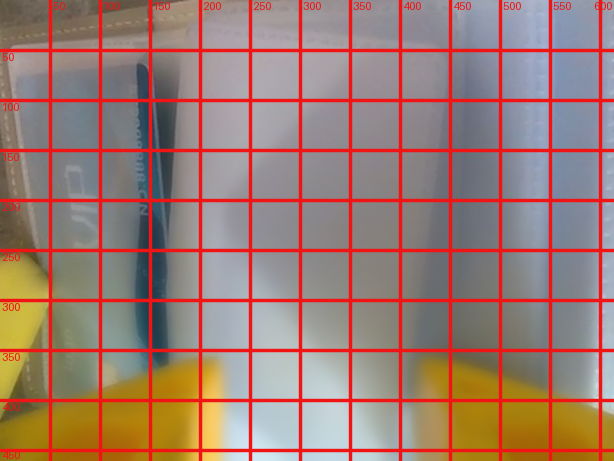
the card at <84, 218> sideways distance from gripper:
Left 5.6 cm.
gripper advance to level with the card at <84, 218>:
4.8 cm.
